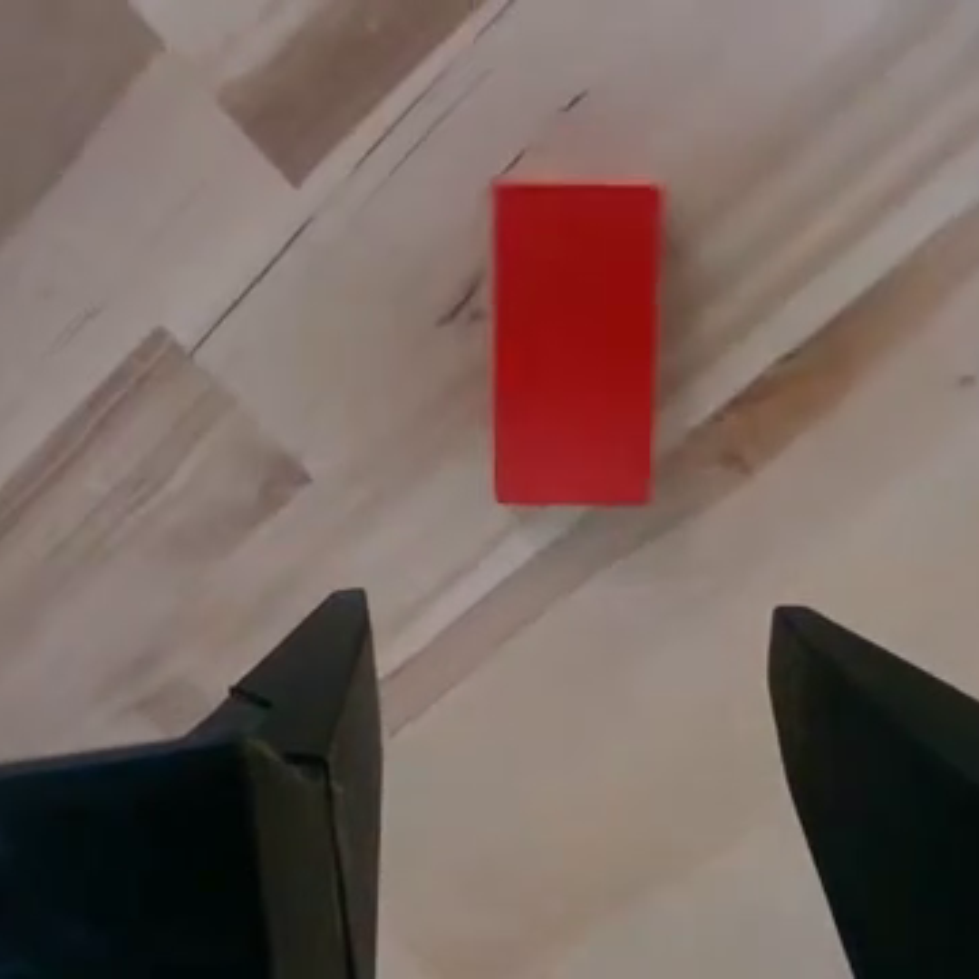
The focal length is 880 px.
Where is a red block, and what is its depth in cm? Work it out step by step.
Pixel: (577, 229)
Edge pixels: (577, 186), (577, 501)
Size in pixels = 501 - 186 = 315 px
Real size ~ 6.1 cm
Distance = focal length * real size / size in pixels = 880 * 6.1 / 315 = 17.0 cm
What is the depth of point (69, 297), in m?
0.180
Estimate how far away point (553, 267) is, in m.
0.165
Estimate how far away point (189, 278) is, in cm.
17.9
